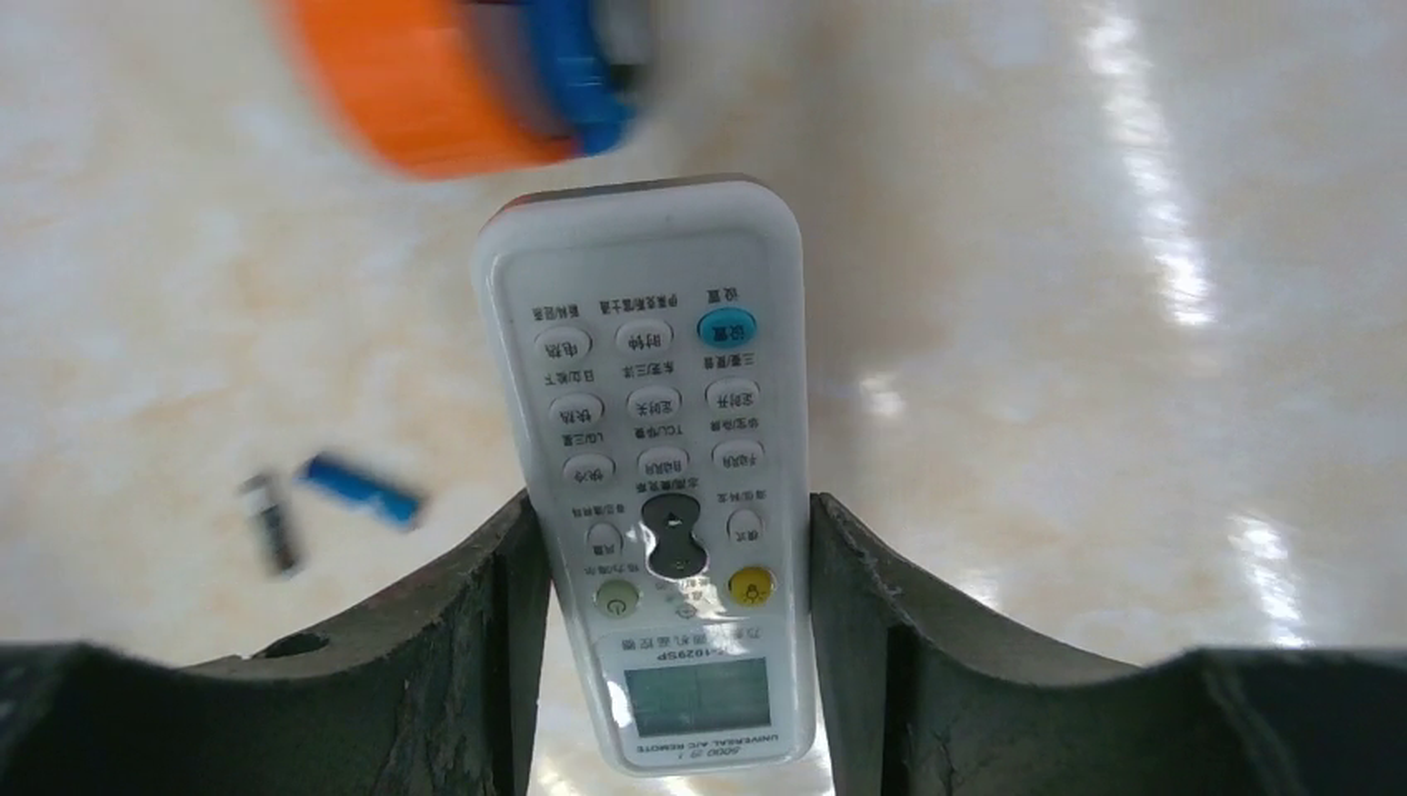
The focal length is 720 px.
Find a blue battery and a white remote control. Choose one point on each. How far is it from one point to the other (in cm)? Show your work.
Blue battery: at (329, 471), depth ~ 23.9 cm
White remote control: at (637, 277), depth ~ 10.5 cm
Gap across the image ~ 12.3 cm
Depth gap = 23.9 - 10.5 = 13.4 cm
Straight-line distance = sqrt(gap across the image**2 + depth gap**2) = sqrt(12.3**2 + 13.4**2) = 18.2 cm
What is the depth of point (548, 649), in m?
0.26
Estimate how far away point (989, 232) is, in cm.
15.6
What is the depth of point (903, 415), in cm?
18.0
